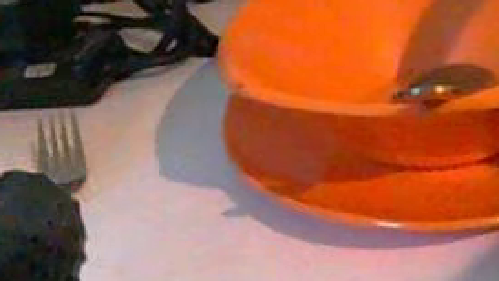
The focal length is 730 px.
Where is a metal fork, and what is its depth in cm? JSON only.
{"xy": [59, 152], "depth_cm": 41.7}
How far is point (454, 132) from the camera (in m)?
0.274
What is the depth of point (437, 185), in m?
0.293
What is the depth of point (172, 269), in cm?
29.7
